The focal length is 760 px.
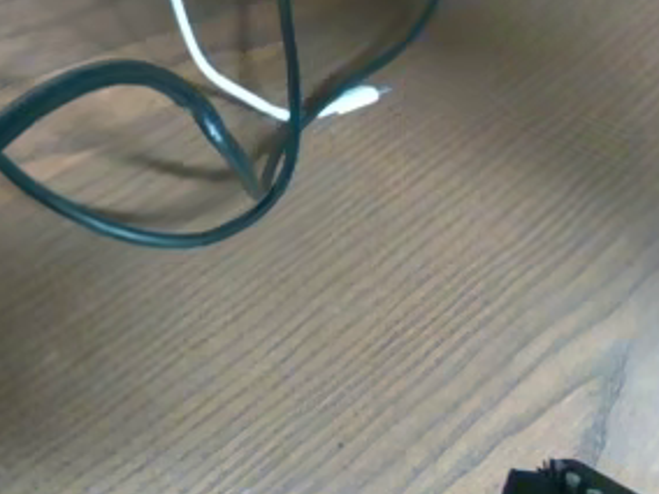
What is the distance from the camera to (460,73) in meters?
0.348

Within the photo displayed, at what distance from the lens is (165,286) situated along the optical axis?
0.253 metres

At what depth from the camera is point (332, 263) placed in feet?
0.933

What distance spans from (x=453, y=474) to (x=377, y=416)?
33 millimetres

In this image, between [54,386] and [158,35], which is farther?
[158,35]

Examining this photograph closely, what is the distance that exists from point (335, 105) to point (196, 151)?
0.216 ft

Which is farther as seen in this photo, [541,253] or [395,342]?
[541,253]

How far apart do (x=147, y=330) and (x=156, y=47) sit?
0.113m

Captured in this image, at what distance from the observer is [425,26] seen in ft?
1.147

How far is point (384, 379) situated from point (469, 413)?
3.5 cm

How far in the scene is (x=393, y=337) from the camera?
0.284m

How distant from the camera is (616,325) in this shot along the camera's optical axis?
0.330 metres

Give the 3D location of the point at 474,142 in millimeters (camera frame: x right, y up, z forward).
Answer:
(59, 44, 336)

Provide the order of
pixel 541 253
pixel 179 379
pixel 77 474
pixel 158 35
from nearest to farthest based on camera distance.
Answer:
pixel 77 474 → pixel 179 379 → pixel 158 35 → pixel 541 253

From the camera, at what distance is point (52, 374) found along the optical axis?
22.6cm

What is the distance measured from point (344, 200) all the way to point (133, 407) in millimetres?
115

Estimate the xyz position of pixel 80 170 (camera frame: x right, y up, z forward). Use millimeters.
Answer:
(-87, 27, 253)

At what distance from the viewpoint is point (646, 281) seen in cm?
34.7

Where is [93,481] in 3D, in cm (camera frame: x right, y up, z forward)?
(-7.1, -7.1, 22.1)

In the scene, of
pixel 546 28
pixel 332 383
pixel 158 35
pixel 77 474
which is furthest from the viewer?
pixel 546 28

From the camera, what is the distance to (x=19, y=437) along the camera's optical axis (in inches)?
8.47

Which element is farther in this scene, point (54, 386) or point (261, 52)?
point (261, 52)

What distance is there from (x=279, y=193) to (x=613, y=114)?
0.180 m
